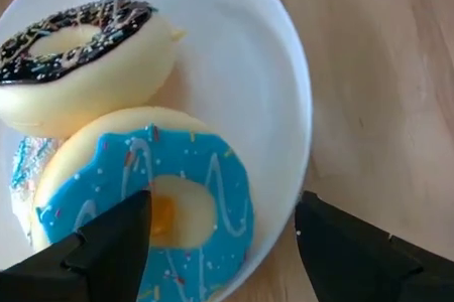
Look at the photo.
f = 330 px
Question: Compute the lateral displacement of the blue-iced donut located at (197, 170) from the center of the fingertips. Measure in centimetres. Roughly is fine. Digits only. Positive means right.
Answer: -1

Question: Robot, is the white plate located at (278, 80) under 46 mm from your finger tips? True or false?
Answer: False.

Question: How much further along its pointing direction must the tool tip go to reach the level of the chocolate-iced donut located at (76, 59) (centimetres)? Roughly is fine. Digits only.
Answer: 2

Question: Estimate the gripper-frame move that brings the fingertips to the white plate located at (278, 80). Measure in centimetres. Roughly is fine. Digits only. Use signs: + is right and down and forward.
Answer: 2, -4, 5

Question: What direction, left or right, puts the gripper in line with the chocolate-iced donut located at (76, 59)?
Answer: left

